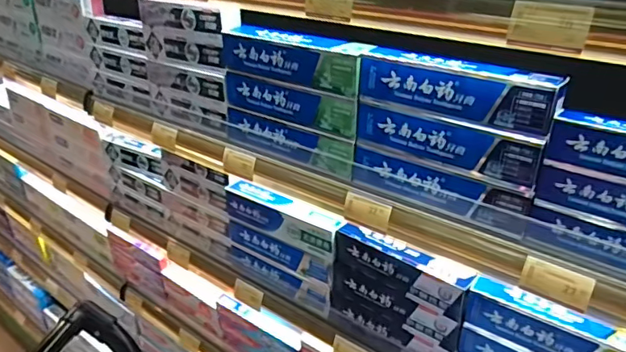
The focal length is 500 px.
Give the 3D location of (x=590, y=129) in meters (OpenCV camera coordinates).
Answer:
(0.257, -0.043, 0.461)

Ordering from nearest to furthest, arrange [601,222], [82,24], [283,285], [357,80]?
[601,222]
[357,80]
[283,285]
[82,24]

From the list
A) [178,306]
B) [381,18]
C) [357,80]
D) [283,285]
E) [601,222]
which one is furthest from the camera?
[178,306]

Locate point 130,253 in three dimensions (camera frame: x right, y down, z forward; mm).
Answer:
(-437, 186, 1191)

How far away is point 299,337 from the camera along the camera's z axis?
34.16 inches

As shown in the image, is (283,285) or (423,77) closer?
(423,77)

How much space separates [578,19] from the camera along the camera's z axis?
41.8cm

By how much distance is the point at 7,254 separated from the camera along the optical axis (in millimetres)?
1856

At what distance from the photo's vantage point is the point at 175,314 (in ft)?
3.794

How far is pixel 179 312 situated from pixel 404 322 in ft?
2.097

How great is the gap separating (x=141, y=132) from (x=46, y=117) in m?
0.488

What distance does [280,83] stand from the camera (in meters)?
0.686

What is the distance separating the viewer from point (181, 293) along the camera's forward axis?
3.653 feet

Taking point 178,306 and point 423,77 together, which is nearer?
point 423,77

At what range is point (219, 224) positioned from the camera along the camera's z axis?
0.914 m

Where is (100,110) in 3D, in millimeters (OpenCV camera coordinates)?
(-427, -132, 1000)

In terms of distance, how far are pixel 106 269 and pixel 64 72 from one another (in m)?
0.535

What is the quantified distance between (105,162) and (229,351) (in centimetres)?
50.8

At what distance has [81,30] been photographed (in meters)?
0.997

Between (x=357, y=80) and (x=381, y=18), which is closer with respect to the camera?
(x=381, y=18)

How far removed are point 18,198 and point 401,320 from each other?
4.853 ft

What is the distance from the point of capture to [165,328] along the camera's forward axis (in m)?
1.209

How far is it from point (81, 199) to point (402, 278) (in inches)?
38.30
